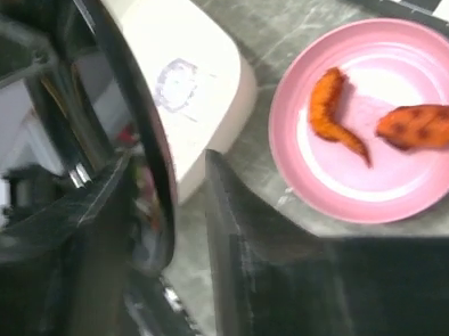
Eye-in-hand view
> If the food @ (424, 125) were slid to the pink plate @ (397, 63), which way would it move in the image, down or up?
(A) up (B) down
A
> gripper left or right of the food?
(A) left (B) right
A
> Is the end effector offset to the left relative to the pink plate @ (397, 63)?
(A) No (B) Yes
B
> Advancing 380 mm: do the gripper fingertips pass the food?
(A) No (B) Yes
B
